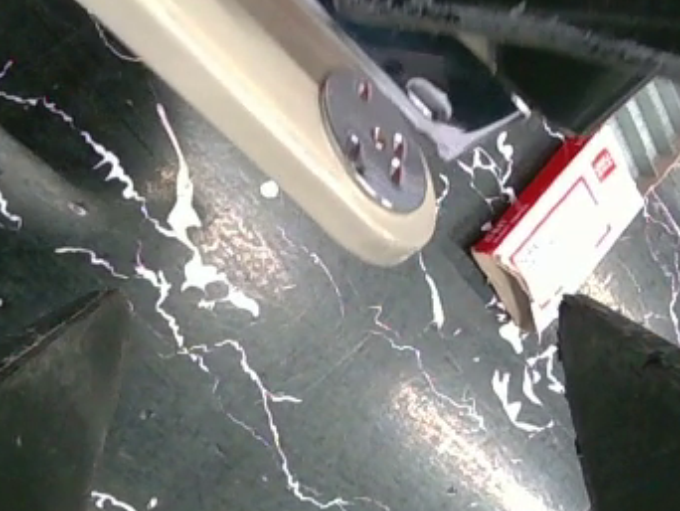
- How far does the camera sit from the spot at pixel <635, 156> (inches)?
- 11.7 in
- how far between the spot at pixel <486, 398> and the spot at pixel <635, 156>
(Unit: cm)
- 11.1 cm
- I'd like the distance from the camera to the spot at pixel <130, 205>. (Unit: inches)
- 7.8 in
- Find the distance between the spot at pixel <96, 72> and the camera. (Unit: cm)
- 18.9 cm
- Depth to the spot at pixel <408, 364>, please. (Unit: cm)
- 25.5 cm
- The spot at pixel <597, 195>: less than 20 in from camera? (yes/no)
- yes
